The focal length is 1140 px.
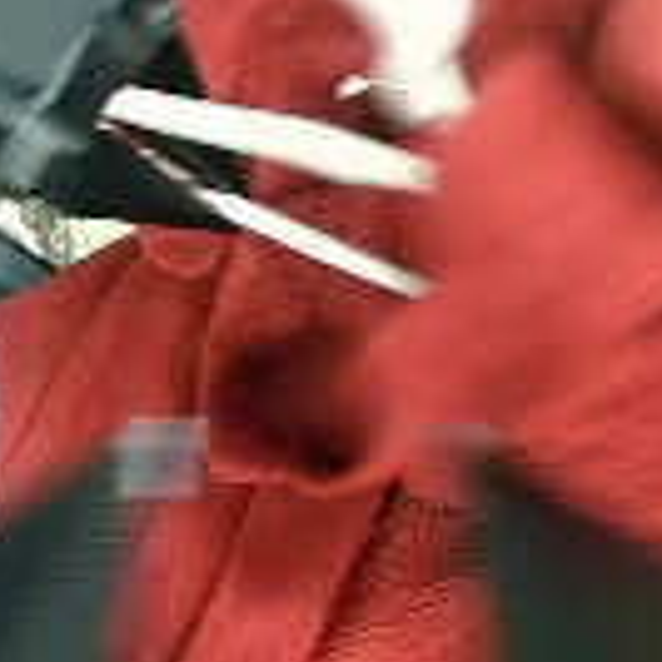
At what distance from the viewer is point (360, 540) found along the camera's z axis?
42.7 cm

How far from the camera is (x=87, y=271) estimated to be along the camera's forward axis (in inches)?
17.61

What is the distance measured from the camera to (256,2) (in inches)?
16.18

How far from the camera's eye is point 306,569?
42.6 cm

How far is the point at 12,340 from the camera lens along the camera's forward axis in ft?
1.479

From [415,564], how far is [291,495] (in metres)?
0.053

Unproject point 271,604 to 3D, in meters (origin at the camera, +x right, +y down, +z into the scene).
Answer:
(-0.022, 0.102, 0.425)

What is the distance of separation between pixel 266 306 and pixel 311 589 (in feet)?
0.352

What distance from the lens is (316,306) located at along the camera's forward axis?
0.414 meters

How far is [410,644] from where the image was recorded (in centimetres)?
42.4

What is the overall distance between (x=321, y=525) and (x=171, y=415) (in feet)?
0.229

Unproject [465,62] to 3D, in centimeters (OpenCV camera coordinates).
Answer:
(4.7, -9.4, 40.0)

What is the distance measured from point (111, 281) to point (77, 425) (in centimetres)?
5.8

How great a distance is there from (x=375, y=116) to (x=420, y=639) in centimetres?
19.2

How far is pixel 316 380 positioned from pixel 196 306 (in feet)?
0.190

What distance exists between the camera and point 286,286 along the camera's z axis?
0.410 metres

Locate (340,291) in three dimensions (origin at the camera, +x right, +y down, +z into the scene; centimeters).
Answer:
(0.4, -1.4, 40.9)

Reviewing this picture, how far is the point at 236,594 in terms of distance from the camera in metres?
0.426
